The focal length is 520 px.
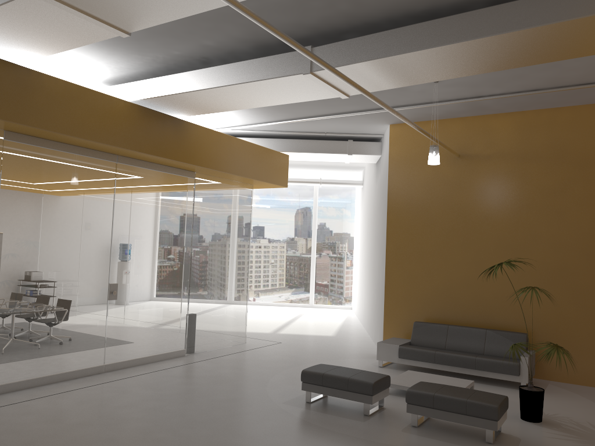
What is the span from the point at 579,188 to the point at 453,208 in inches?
80.2

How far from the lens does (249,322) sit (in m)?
13.7

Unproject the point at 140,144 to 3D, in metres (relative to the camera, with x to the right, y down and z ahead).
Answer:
(-2.33, -1.16, 7.62)

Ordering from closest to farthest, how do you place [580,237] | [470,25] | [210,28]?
[470,25], [210,28], [580,237]

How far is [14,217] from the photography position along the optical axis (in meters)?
6.56

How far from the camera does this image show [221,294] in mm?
9954

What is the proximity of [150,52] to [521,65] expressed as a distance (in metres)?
4.64

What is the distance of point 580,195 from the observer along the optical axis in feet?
27.3

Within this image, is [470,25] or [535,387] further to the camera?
[535,387]

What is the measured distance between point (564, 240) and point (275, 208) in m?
11.1

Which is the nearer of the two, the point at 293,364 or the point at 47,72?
the point at 47,72

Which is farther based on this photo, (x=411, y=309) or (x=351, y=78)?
(x=411, y=309)

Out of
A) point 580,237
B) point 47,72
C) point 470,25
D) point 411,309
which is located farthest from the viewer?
point 411,309

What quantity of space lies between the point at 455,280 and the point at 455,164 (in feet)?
6.93

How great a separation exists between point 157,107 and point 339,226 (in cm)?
1100

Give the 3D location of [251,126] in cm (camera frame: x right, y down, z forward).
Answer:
(-95, -197, 1058)

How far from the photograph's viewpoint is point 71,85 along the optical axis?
21.9 feet

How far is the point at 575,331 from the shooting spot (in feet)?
27.0

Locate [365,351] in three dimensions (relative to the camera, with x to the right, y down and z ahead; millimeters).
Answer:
(1356, 2556, 10232)

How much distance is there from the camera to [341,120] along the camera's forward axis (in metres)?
9.99

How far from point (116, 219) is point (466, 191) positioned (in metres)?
6.00

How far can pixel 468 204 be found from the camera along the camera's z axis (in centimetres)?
924

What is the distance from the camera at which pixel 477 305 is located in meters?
9.04
